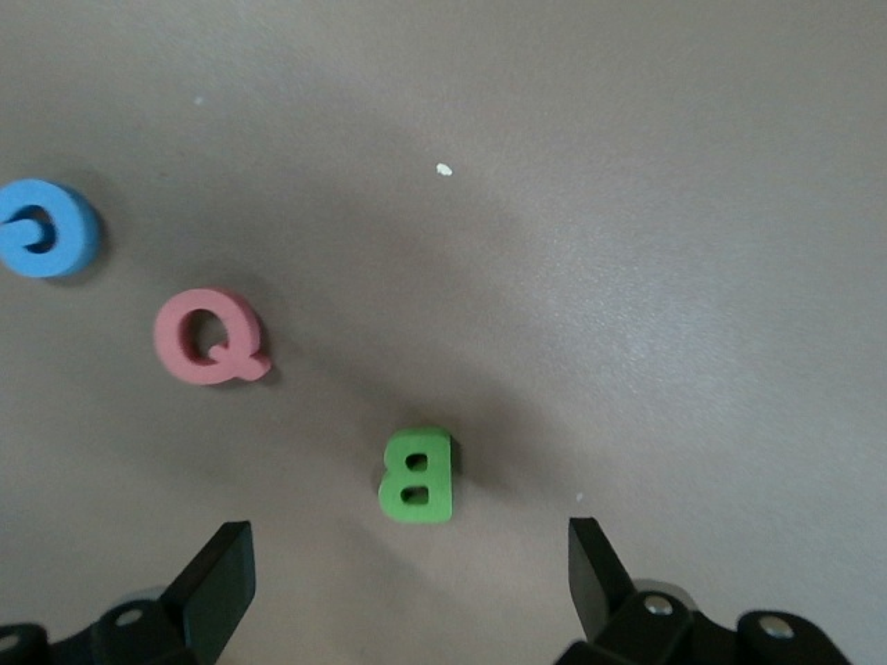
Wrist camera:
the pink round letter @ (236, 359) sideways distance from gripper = Left 6 cm.
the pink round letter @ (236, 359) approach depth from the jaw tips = 2 cm.
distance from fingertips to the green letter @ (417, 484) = 2 cm.
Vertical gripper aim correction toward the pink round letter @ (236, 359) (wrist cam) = Up.
